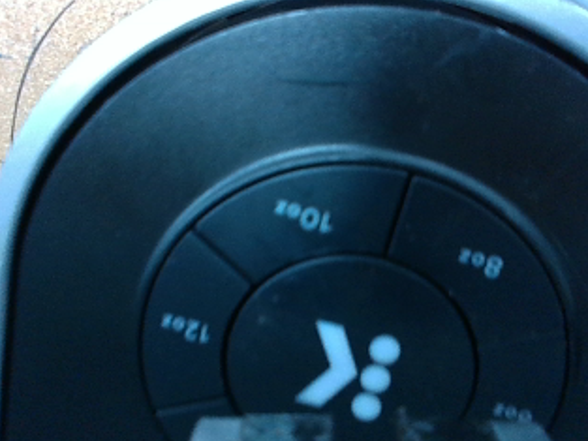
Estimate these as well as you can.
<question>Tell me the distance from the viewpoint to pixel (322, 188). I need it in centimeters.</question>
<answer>8.1 centimeters, roughly.</answer>
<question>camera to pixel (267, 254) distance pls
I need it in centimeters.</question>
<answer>Looks like 8.5 centimeters.</answer>
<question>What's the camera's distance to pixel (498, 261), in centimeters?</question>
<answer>That's 8.2 centimeters.</answer>
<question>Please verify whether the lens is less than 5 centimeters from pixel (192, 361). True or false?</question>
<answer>False</answer>
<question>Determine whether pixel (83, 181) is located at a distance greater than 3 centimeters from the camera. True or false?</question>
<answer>True</answer>
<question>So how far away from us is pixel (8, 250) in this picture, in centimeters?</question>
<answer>Looks like 9.0 centimeters.</answer>
